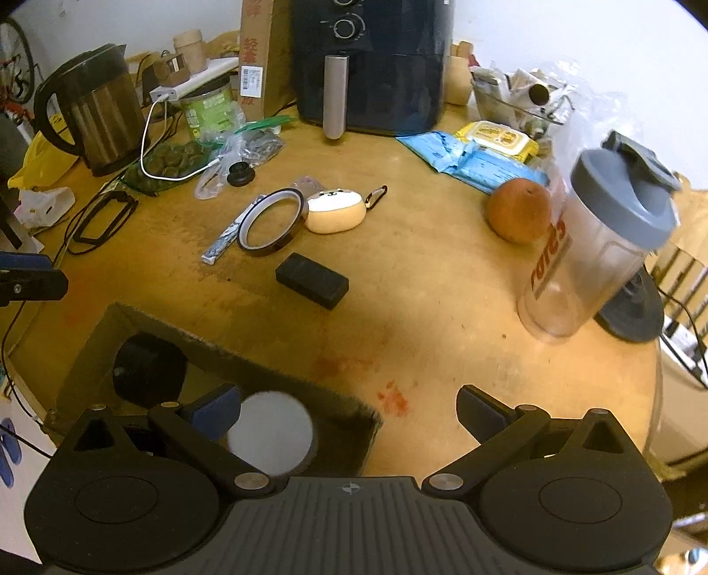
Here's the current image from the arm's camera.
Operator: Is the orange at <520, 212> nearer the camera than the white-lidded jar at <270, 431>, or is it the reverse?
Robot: the white-lidded jar
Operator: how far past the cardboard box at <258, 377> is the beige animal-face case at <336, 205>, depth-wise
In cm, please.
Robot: 11.7 cm
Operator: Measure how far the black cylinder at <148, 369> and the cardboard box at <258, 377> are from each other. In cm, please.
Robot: 8.8 cm
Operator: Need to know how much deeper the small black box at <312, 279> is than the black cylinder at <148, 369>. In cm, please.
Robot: 10.2 cm
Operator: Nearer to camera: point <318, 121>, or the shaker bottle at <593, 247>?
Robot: the shaker bottle at <593, 247>
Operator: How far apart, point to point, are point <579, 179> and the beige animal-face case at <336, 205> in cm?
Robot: 23.6 cm
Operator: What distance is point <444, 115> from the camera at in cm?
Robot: 56.5 cm
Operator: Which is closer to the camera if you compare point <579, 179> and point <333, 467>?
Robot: point <579, 179>
